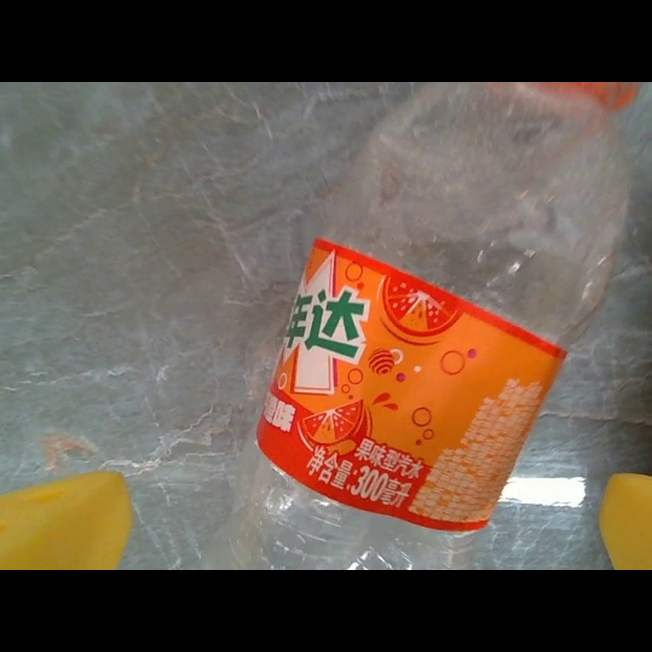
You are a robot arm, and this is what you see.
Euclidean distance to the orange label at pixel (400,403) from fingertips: 1.0 inches
